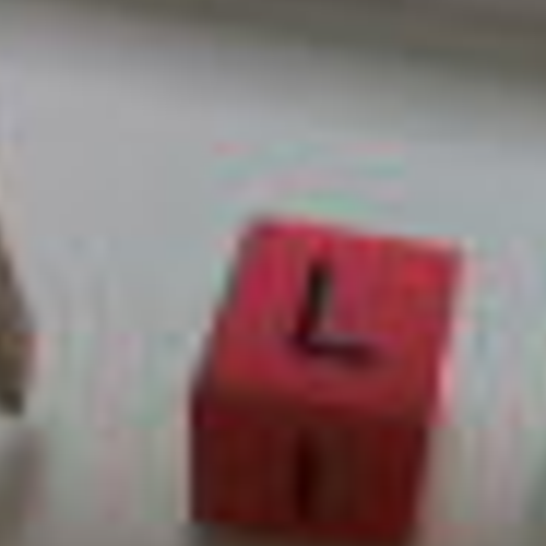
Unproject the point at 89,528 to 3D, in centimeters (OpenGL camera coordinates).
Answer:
(-2.9, -4.0, -19.5)

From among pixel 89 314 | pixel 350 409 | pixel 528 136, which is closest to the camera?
pixel 350 409

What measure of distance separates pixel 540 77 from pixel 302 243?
0.365ft

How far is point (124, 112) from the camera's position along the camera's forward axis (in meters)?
0.266

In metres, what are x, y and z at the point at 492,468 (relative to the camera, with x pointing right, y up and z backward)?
(0.036, -0.032, -0.203)

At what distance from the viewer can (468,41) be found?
0.940ft

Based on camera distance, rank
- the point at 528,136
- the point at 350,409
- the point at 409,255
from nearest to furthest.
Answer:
the point at 350,409
the point at 409,255
the point at 528,136

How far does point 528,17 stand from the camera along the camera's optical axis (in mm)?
289

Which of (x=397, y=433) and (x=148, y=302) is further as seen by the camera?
(x=148, y=302)

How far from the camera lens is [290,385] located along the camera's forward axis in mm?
170

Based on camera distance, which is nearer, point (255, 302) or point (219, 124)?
point (255, 302)

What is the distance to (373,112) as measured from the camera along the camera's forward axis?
0.879 ft

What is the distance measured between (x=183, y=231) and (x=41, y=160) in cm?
3.5

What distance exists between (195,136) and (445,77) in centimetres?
5.8

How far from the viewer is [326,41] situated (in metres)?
0.285

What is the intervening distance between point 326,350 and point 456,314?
0.059 m

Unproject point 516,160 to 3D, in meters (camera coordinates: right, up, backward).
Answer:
(0.050, 0.023, -0.258)

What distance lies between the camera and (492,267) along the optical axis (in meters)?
0.236

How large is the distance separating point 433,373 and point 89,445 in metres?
0.064

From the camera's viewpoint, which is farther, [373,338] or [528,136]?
[528,136]

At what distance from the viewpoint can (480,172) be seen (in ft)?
0.837

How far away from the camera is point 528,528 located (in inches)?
7.65

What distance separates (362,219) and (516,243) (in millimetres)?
30
